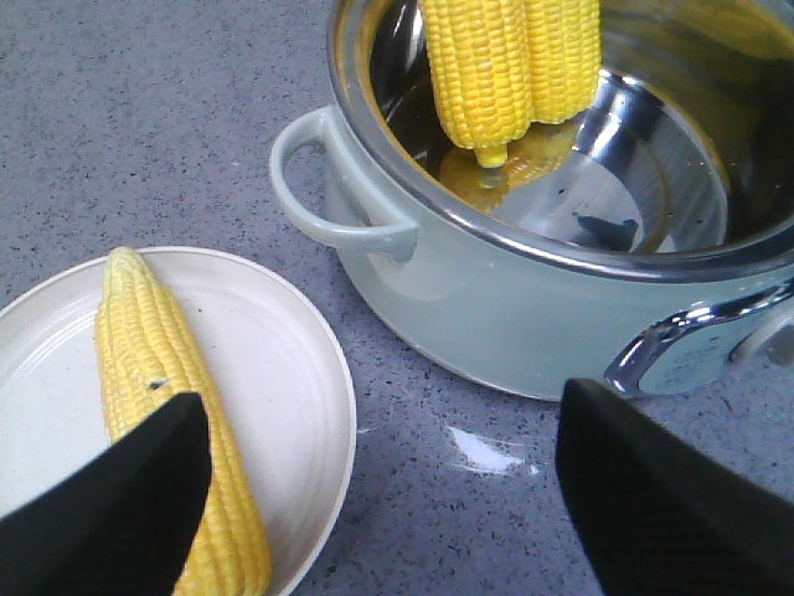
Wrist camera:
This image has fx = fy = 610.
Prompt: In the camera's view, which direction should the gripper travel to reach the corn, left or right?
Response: Right

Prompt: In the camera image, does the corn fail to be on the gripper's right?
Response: No

